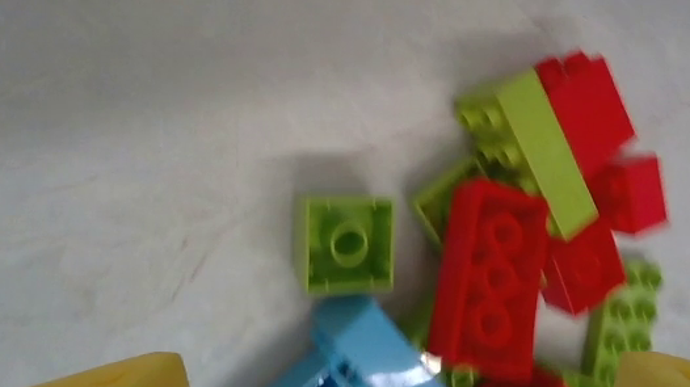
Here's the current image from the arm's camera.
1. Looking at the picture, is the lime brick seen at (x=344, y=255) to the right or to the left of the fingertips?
Left.
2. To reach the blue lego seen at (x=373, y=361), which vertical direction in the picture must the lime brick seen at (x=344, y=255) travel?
Down.
